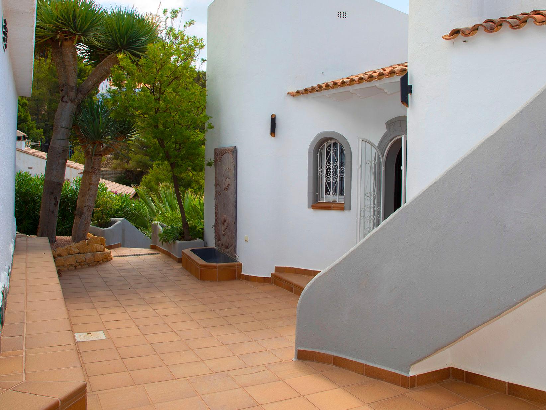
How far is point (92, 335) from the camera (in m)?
5.95
